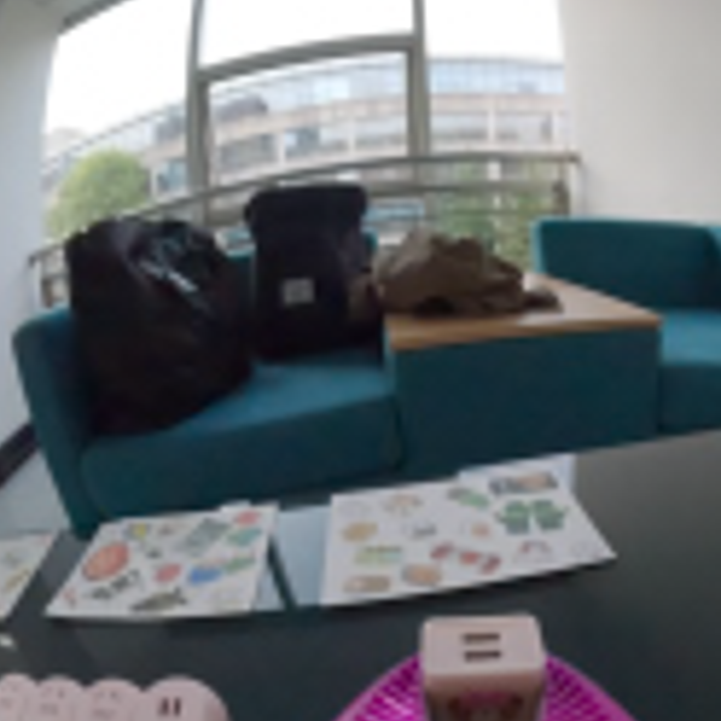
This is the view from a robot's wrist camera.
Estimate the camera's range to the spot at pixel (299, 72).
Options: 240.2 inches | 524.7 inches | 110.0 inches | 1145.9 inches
110.0 inches
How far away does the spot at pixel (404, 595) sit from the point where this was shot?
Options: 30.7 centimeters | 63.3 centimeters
30.7 centimeters
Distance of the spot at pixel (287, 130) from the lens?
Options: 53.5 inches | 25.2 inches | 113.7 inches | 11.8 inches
113.7 inches
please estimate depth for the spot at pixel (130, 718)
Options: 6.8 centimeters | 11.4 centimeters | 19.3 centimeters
19.3 centimeters
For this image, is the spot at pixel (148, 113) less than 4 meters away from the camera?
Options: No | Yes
Yes
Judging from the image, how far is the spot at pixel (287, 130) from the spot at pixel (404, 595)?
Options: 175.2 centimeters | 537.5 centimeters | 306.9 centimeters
306.9 centimeters
